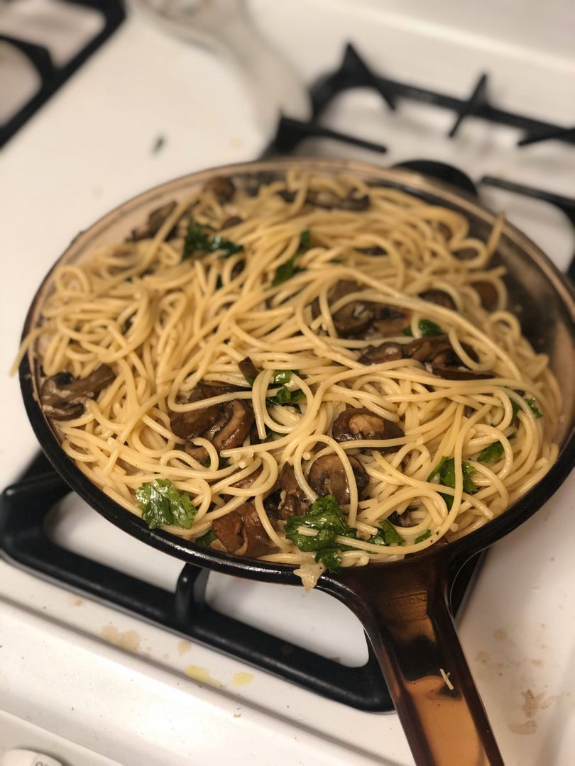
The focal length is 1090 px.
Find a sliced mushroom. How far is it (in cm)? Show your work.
Location: (329, 200)
Edges: (277, 192), (369, 203)
Apparent size = √((369 − 277)² + (203 − 192)²) = 93 px
True size ≈ 4.8 cm
Depth = focal length × true size / apparent size = 1090 × 4.8 / 93 = 56.3 cm
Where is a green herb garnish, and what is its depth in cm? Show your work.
Location: (325, 530)
Edges: (313, 504), (335, 571)
Apparent size = √((335 − 313)² + (571 − 504)²) = 71 px
True size ≈ 2.8 cm
Depth = focal length × true size / apparent size = 1090 × 2.8 / 71 = 43.0 cm
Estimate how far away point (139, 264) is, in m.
0.545
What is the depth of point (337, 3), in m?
0.665
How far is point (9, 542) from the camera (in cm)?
47.0
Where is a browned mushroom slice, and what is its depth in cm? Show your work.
Location: (73, 392)
Edges: (43, 407), (113, 372)
Apparent size = √((113 − 43)² + (407 − 372)²) = 78 px
True size ≈ 3.5 cm
Depth = focal length × true size / apparent size = 1090 × 3.5 / 78 = 48.9 cm
